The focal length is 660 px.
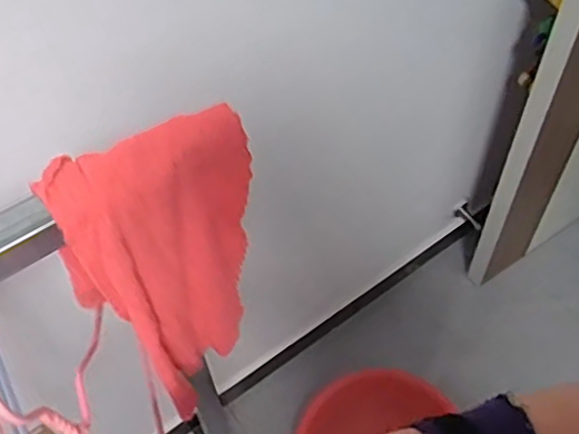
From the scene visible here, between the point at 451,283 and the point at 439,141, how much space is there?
0.362 metres

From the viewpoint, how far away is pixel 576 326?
1541 millimetres

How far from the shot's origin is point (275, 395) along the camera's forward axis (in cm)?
149.2

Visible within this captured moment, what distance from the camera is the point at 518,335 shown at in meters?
1.568

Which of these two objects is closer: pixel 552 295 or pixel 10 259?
pixel 10 259

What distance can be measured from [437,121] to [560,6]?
0.464 m

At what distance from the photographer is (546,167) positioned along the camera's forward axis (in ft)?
4.447

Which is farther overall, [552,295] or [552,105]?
[552,295]

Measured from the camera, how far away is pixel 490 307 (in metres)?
1.577

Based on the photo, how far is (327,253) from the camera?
1.538 m

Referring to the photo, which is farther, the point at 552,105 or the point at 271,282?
the point at 271,282

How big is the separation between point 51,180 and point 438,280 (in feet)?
4.334

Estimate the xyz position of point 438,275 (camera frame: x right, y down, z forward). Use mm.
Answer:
(360, 142, 1592)

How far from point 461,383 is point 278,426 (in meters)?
0.445

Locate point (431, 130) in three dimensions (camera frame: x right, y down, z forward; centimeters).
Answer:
(31.3, -19.0, 143.4)

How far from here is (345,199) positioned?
5.028 ft

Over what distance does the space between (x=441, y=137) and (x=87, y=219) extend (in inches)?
45.70

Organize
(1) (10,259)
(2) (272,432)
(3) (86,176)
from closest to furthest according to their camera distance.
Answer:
(3) (86,176) → (1) (10,259) → (2) (272,432)

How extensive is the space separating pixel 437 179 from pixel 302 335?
473 mm

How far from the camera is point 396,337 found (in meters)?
1.587

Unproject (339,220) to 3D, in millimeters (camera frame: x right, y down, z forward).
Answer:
(115, 9, 1532)

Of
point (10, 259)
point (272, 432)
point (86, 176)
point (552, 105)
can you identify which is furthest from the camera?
point (272, 432)

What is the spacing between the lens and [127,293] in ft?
1.375
